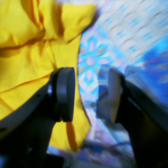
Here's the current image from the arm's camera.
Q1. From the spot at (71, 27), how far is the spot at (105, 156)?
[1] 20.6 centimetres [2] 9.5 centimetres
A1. [1]

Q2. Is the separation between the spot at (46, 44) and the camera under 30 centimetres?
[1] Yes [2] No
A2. [1]

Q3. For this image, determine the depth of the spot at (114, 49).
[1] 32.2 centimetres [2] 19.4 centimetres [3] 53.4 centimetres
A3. [2]

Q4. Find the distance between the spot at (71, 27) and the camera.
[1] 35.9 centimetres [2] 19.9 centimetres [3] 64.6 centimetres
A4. [2]

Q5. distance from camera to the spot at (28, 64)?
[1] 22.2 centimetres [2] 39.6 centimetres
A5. [1]

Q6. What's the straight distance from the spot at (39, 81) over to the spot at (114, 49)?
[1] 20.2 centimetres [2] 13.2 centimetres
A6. [2]

